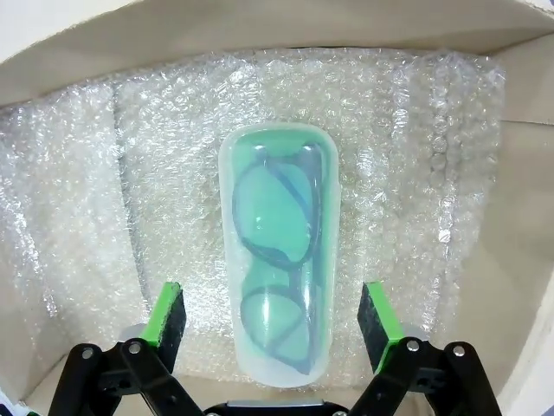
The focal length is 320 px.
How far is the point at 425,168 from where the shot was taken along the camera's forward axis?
0.169 m

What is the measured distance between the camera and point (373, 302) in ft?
0.403

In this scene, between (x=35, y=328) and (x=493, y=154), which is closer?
(x=493, y=154)

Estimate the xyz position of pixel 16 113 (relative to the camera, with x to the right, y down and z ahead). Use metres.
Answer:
(-0.206, -0.084, 0.184)

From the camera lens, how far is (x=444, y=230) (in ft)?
0.584

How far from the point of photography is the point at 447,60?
0.143 meters

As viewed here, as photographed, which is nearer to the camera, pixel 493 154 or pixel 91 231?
pixel 493 154

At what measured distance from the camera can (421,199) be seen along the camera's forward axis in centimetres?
17.5

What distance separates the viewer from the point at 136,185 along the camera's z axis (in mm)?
209

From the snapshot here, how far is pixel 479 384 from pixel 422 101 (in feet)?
0.477

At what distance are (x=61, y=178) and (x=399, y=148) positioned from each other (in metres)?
0.244

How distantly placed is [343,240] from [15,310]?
0.911 feet

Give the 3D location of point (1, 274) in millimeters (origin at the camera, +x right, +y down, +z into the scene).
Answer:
(-226, 47, 190)

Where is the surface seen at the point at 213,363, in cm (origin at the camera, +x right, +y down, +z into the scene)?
(-4.9, 12.2, 24.3)

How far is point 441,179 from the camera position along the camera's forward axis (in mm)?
168

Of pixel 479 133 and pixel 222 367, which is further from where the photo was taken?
pixel 222 367

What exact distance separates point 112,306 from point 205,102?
0.192 m

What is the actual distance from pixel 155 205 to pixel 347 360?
180 mm

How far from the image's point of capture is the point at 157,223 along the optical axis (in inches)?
8.50

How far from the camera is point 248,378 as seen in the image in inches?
9.45

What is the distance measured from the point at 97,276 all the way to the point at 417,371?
24.8cm
